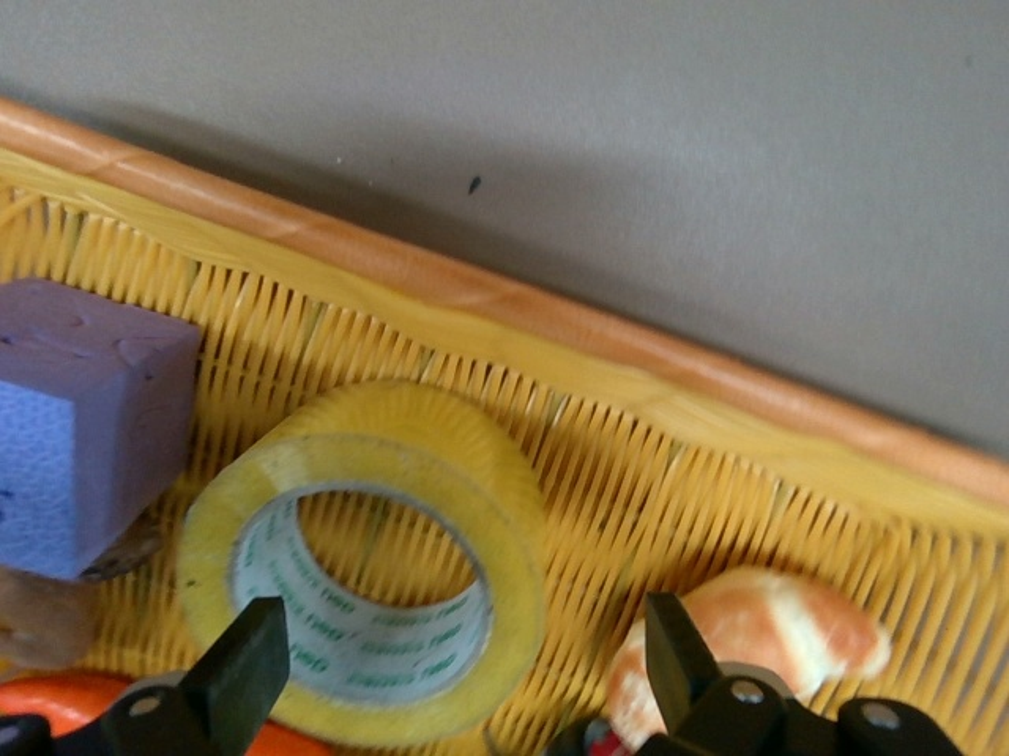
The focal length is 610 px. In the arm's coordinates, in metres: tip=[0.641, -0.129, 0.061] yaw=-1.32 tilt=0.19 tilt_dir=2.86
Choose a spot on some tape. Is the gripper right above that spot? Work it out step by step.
Tape: pixel (383, 676)
Spot straight below the gripper: (474, 576)
Error right in the image ≈ -0.034 m
Error up in the image ≈ -0.050 m
Image right, in the arm's axes = (cos(yaw), sin(yaw)) = (cos(-1.32), sin(-1.32)) = (0.248, -0.969)
Image up, in the arm's axes = (-sin(yaw), cos(yaw)) = (0.969, 0.248)
Move = error right × image right + error up × image up = -0.034 × (0.248, -0.969) + (-0.050) × (0.969, 0.248) = (-0.057, 0.021) m
Target = tip + move = (0.641, -0.129) + (-0.057, 0.021) = (0.584, -0.108) m
Distance to move = √((-0.057)² + 0.021²) = 0.061 m
Lined up (within 0.02 m)? 0.061 ≥ 0.02, so no
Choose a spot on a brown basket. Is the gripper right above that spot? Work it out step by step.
Brown basket: pixel (688, 465)
Spot straight below the gripper: (474, 576)
Error right in the image ≈ 0.067 m
Error up in the image ≈ 0.017 m
Image right, in the arm's axes = (cos(yaw), sin(yaw)) = (cos(-1.32), sin(-1.32)) = (0.248, -0.969)
Image up, in the arm's axes = (-sin(yaw), cos(yaw)) = (0.969, 0.248)
Move = error right × image right + error up × image up = 0.067 × (0.248, -0.969) + 0.017 × (0.969, 0.248) = (0.033, -0.061) m
Target = tip + move = (0.641, -0.129) + (0.033, -0.061) = (0.674, -0.190) m
Distance to move = √(0.033² + (-0.061)²) = 0.069 m
Lined up (within 0.02 m)? 0.069 ≥ 0.02, so no
